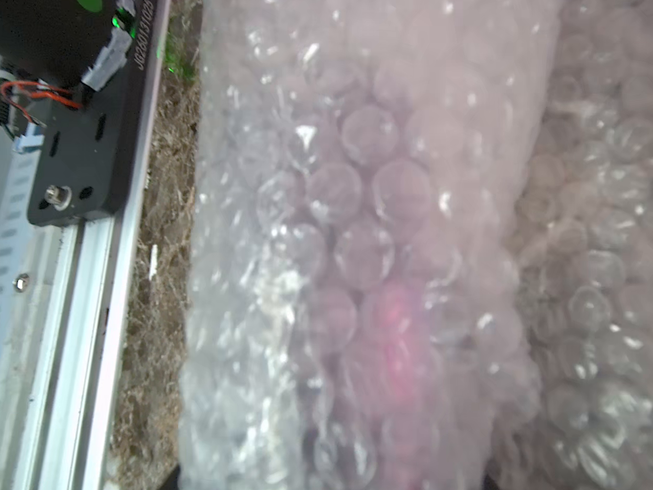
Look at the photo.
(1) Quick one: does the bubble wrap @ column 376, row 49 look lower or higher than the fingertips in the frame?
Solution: higher
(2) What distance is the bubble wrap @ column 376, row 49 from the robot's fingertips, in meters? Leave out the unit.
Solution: 0.089
